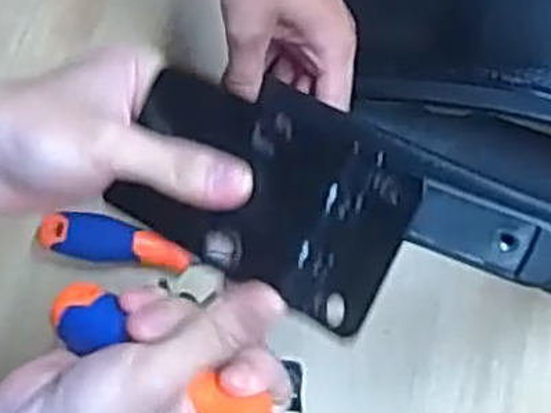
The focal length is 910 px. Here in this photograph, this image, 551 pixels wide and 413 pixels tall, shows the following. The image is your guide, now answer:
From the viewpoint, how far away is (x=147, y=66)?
39.2 cm

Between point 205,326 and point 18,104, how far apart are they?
0.387 ft

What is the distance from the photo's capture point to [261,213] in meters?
0.376

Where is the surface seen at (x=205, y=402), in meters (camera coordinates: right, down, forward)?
(-0.030, 0.079, 0.380)

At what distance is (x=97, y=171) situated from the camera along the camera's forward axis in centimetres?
36.2

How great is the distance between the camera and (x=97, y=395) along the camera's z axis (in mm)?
355

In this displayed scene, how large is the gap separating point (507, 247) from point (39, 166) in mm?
237

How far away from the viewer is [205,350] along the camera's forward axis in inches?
14.05

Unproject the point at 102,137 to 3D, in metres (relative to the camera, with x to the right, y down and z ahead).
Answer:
(-0.070, -0.028, 0.360)

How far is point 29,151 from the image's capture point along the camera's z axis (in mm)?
359

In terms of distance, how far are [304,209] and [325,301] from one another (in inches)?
1.46

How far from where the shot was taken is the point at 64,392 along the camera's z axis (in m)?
0.357

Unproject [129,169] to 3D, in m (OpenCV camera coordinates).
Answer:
(-0.060, -0.015, 0.365)

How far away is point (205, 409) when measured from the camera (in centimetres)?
37.9

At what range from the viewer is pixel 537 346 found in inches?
26.92
